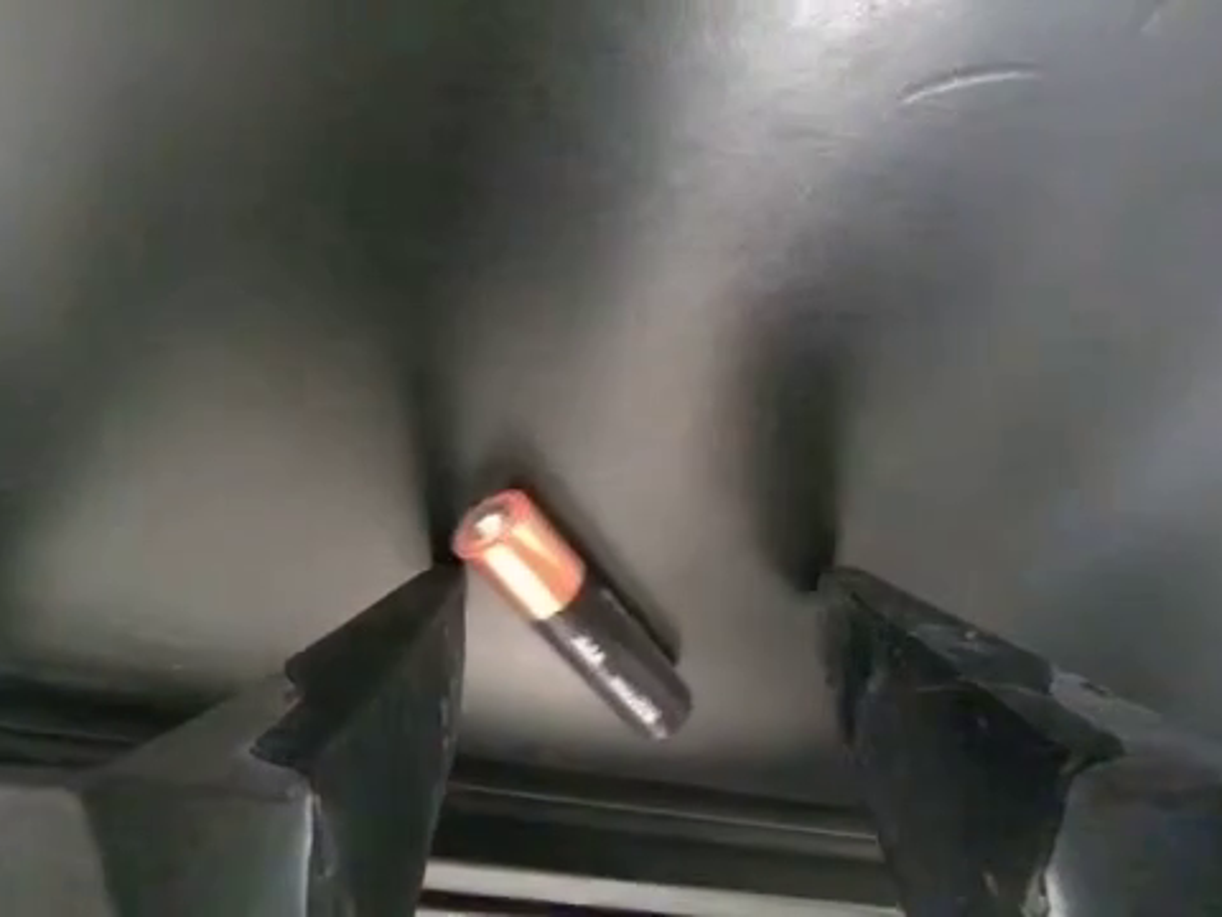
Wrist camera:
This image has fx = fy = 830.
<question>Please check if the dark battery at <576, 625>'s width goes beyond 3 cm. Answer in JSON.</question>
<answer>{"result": false}</answer>
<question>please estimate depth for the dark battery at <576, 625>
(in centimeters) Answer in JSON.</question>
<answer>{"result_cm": 10.3}</answer>
